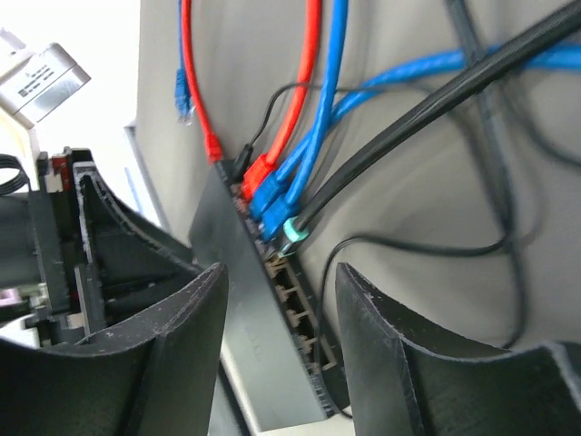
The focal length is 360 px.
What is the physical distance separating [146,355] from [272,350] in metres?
0.16

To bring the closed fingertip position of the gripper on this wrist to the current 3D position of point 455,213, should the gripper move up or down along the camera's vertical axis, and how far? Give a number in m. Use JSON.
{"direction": "up", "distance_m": 0.023}

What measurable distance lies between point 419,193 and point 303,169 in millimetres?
58

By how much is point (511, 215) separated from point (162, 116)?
36.7 cm

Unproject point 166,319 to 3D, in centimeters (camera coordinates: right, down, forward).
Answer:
(-3.0, 2.4, 8.6)

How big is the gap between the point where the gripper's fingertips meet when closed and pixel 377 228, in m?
0.05

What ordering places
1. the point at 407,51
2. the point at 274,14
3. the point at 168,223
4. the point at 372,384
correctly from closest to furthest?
1. the point at 372,384
2. the point at 407,51
3. the point at 274,14
4. the point at 168,223

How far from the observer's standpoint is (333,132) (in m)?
0.17

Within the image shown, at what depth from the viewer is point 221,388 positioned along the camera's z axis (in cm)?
38.3

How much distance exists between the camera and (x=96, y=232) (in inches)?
7.89

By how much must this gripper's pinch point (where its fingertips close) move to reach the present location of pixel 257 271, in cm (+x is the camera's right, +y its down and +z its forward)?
(-1.6, 0.9, 5.8)

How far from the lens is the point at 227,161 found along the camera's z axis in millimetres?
233

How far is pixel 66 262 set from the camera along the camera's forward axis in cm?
20.3

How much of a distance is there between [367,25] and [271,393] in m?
0.20

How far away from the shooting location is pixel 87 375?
46 mm

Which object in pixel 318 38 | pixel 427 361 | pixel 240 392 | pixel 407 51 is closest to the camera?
pixel 427 361

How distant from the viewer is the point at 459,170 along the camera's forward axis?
0.12 m

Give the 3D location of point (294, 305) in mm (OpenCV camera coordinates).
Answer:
(2, 47, 200)

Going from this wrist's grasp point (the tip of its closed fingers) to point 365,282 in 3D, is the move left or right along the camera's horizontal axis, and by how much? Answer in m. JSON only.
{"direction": "right", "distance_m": 0.029}

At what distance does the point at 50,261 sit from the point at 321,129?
164 mm

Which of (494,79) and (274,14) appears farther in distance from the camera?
(274,14)

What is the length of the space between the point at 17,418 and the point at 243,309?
199 millimetres

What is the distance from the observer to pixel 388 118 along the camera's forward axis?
0.458 feet

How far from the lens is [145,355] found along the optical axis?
0.200 feet

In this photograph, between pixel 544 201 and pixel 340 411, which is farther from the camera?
pixel 340 411

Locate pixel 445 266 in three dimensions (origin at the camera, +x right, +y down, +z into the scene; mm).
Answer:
(57, 17, 131)

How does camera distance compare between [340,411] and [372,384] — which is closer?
[372,384]
